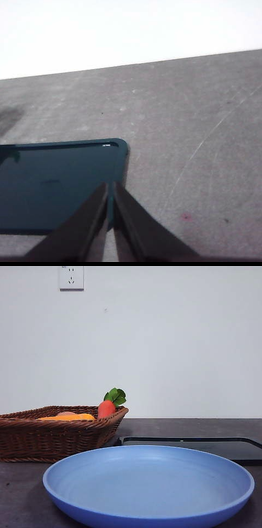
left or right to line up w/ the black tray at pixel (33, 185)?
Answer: left
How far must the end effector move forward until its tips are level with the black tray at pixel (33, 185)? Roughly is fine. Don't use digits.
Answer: one hundred seventy-four millimetres
